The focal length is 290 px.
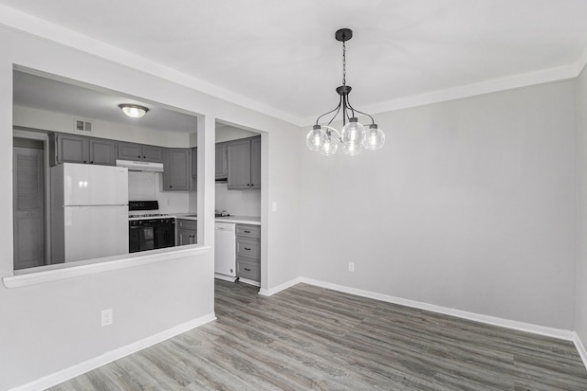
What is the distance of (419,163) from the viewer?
11.3ft

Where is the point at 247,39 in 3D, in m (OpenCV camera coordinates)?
(-0.35, -1.18, 2.21)

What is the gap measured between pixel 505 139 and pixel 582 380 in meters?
2.06

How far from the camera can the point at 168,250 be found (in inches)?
111

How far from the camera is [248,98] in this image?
11.5ft

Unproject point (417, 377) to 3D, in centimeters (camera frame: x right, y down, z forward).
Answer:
(90, 133, 216)

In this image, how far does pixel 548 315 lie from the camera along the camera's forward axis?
278cm

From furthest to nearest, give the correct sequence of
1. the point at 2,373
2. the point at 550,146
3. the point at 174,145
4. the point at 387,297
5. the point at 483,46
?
the point at 174,145, the point at 387,297, the point at 550,146, the point at 483,46, the point at 2,373

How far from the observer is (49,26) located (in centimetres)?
200

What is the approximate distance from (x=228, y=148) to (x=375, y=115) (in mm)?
2316

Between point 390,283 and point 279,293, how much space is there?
143 centimetres

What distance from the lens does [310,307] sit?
3469mm

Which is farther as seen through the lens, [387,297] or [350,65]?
[387,297]

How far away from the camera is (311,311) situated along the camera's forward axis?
336cm

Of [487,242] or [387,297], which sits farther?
[387,297]

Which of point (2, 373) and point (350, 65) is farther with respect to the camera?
point (350, 65)

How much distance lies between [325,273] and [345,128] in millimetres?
2662

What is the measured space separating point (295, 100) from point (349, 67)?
105 cm

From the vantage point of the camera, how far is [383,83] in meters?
3.07

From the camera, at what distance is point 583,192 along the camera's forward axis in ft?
8.18

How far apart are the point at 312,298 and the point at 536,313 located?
2.27m

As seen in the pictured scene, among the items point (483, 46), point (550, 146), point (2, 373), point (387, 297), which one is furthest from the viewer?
point (387, 297)

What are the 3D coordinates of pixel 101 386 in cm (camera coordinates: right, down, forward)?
(-131, 131, 199)
